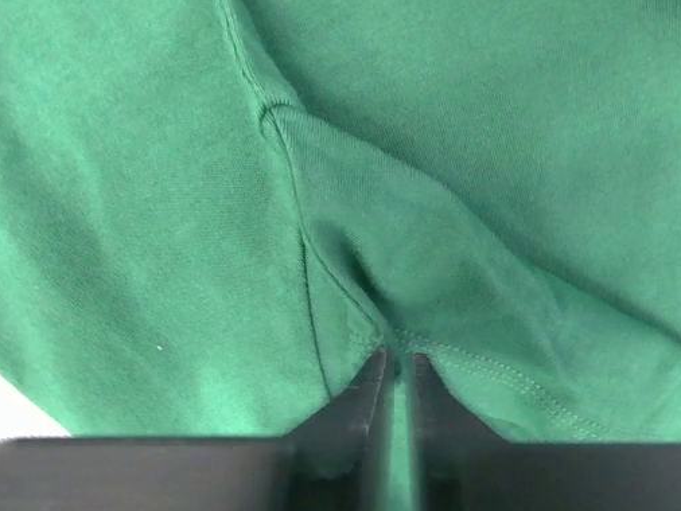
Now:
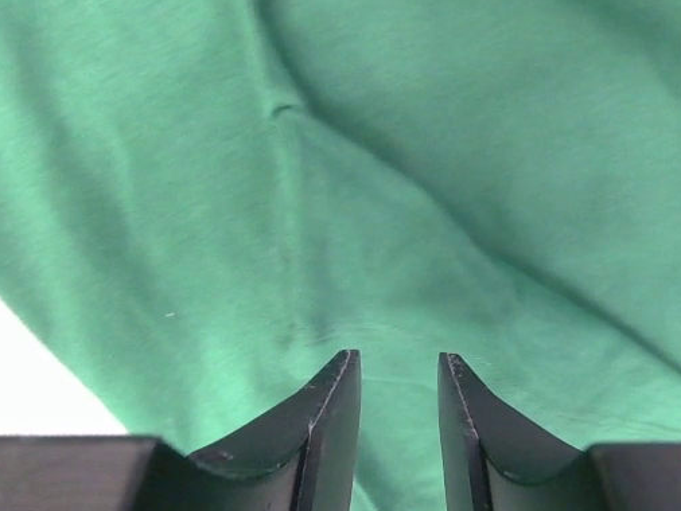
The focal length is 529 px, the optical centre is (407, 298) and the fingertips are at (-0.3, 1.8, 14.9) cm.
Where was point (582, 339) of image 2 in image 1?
[632, 351]
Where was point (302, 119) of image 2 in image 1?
[296, 117]
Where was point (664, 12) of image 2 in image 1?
out of view
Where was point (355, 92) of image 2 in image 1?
[357, 82]
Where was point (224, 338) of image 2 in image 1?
[222, 370]
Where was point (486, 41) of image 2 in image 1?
[510, 12]
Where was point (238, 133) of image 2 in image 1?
[223, 137]
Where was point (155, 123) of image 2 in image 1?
[125, 130]
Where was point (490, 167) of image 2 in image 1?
[519, 161]
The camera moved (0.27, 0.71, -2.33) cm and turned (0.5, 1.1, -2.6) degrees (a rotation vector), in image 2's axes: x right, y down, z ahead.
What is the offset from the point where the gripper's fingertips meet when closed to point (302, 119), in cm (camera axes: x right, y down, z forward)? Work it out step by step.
Same point in image 1: (296, 117)
Lens distortion: small
Without the rotation = (296, 117) rotated by (-0.5, -1.1, 2.6) degrees = (294, 116)
Parallax in x = 294 - 302 = -8 px, too small to triangulate
Estimated depth ≈ 15.3 cm
Right of the camera = (x - centre x) × depth / focal length = (302 - 407) × 15.3 / 529 = -3.0 cm
Down from the camera = (y - centre y) × depth / focal length = (119 - 298) × 15.3 / 529 = -5.2 cm
Offset = (right, down, depth) - fingertips = (-3.0, -5.2, 15.3) - (-0.3, 1.8, 14.9) = (-2.7, -7.0, 0.4) cm
Would closing now pinch that exact spot? no
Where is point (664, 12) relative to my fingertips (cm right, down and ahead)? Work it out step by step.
Same point in image 1: out of view, so can't triangulate
Estimated depth ≈ 15.2 cm
Right of the camera = (x - centre x) × depth / focal length = (664 - 407) × 15.2 / 529 = 7.4 cm
Down from the camera = (y - centre y) × depth / focal length = (12 - 298) × 15.2 / 529 = -8.2 cm
Offset = (right, down, depth) - fingertips = (7.4, -8.2, 15.2) - (-0.3, 1.8, 14.9) = (7.7, -10.0, 0.3) cm
Would closing now pinch that exact spot? no
